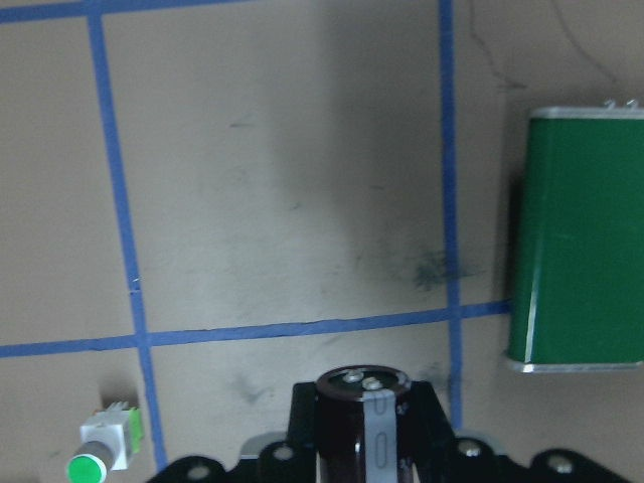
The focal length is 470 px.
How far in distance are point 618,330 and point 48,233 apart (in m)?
0.401

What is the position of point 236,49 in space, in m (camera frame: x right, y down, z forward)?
(-0.063, -0.134, 0.327)

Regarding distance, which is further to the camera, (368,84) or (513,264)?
(513,264)

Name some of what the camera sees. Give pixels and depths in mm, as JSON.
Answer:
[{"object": "capacitor", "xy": [364, 421], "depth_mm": 133}]

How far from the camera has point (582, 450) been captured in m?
0.390

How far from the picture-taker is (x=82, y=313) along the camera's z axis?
359 mm

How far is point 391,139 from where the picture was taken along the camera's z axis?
13.38 inches

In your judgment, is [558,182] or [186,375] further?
[186,375]

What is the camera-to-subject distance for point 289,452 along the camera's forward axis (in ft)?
0.368

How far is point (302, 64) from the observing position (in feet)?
1.082

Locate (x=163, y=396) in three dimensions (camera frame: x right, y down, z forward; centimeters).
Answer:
(-13.1, 12.5, 37.3)

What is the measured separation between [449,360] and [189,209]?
0.234 metres

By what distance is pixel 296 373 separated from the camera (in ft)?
1.219

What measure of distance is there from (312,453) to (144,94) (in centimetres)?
29.3

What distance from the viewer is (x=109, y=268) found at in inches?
13.90

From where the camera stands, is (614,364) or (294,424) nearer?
(294,424)

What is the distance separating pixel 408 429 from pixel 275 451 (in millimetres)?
46

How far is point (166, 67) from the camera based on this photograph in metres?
0.328
